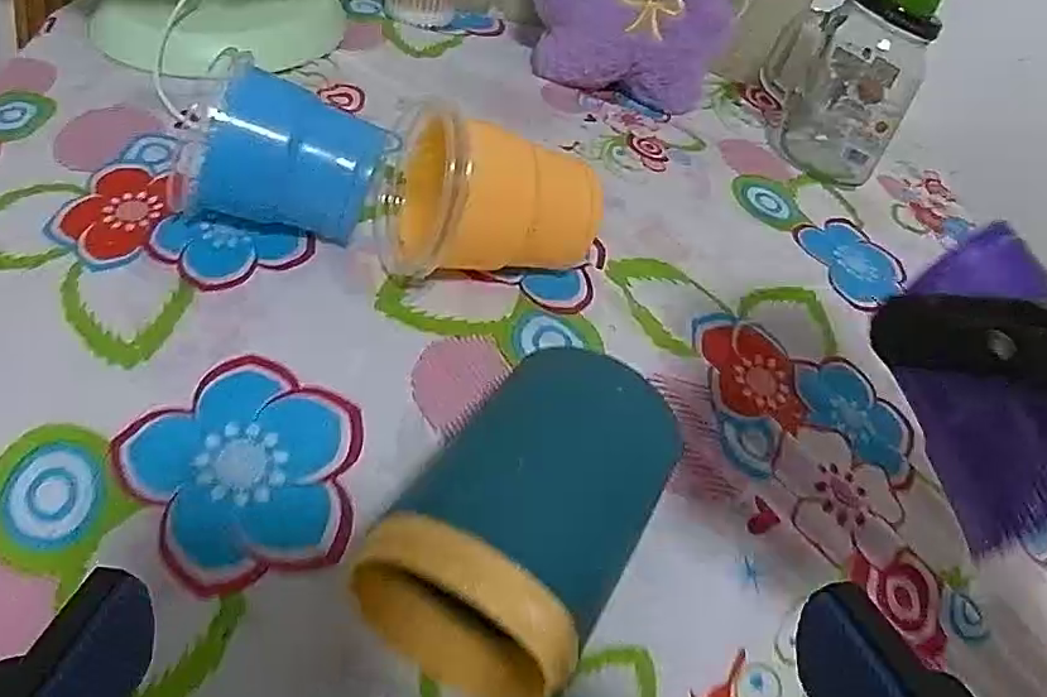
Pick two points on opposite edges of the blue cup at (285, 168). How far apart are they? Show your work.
Real size ≈ 6.0 cm
Opposite edges: (256, 225), (321, 99)
Apparent size = √((321 - 256)² + (225 - 99)²) = 142 px
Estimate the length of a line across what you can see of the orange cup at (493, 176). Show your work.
Real size ≈ 6.3 cm
Opposite edges: (493, 123), (493, 273)
Apparent size = 273 - 123 = 150 px
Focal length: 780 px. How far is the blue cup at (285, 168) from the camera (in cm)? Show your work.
Depth = focal length · real size / apparent size = 780 · 6.0 / 142 = 33.0 cm
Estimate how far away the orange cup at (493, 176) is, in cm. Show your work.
Depth = focal length · real size / apparent size = 780 · 6.3 / 150 = 32.8 cm
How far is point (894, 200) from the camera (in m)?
0.519
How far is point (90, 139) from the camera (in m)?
0.362
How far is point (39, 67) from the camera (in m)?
0.403
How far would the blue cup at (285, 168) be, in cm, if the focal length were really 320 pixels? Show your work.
Depth = focal length · real size / apparent size = 320 · 6.0 / 142 = 13.5 cm
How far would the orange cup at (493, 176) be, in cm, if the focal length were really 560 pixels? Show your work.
Depth = focal length · real size / apparent size = 560 · 6.3 / 150 = 23.5 cm
